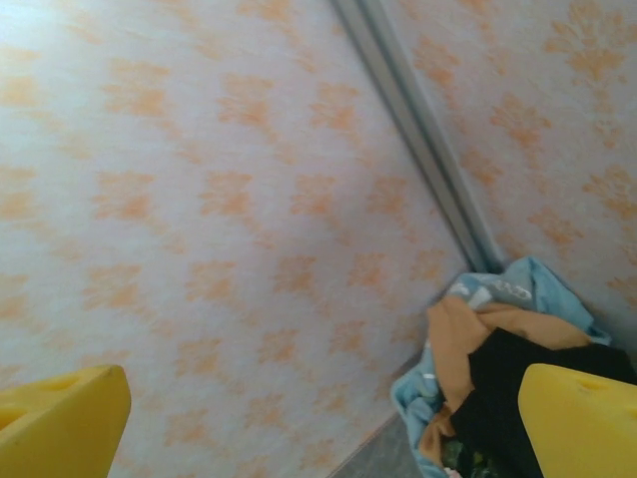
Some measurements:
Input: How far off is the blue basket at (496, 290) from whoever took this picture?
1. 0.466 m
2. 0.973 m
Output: 1
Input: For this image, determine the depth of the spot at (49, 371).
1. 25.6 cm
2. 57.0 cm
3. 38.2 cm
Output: 3
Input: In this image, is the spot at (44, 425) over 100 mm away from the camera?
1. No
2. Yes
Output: 1
